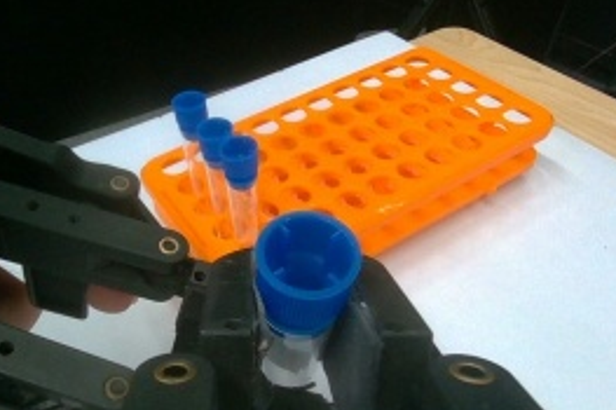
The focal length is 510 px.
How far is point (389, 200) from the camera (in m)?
0.283
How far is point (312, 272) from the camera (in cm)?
9.3
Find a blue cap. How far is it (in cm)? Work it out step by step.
Pixel: (308, 249)
Edge pixels: (308, 212), (308, 333)
Size in the image = 333 − 212 = 121 px
True size ≈ 2.1 cm
Depth = focal length × true size ÷ size in the image = 510 × 2.1 ÷ 121 = 8.9 cm
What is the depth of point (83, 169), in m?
0.132
